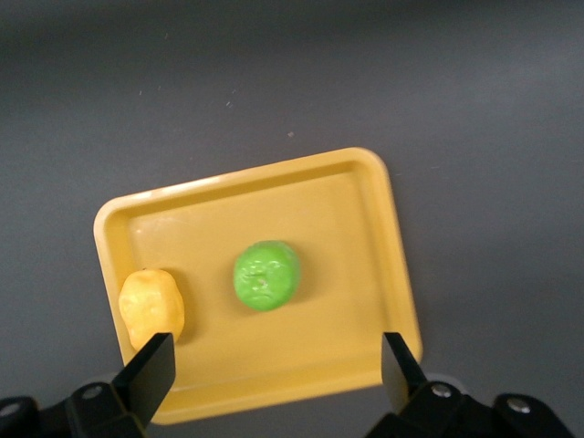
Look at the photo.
From the camera's viewpoint, the farther of the potato at [152, 309] and the surface at [339, 305] is the surface at [339, 305].
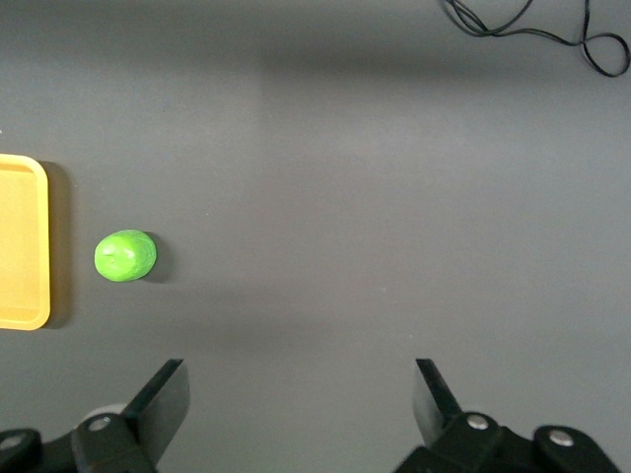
From the camera's viewpoint, the farther of the apple at [124, 257] and the surface at [496, 402] is the surface at [496, 402].
